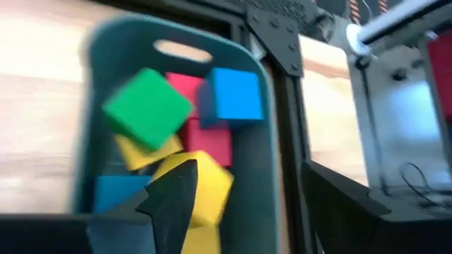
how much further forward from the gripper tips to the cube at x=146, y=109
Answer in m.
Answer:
0.006 m.
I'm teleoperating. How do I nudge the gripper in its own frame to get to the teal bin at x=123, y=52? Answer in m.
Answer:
0.069 m left, 0.050 m up, 0.039 m forward.
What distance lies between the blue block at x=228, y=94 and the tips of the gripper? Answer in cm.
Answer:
4.2 cm.
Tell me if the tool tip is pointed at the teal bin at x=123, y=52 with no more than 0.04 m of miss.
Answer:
No.
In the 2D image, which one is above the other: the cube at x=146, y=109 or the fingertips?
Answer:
The cube at x=146, y=109.
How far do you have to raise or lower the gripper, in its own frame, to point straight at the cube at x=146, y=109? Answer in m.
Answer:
0.026 m up.
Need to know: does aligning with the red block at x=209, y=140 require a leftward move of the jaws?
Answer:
Yes.
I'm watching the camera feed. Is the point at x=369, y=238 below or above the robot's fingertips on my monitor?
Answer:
Below.
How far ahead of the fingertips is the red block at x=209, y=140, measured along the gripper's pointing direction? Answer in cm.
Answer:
3.9 cm.
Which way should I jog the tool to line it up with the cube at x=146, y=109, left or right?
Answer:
Left.
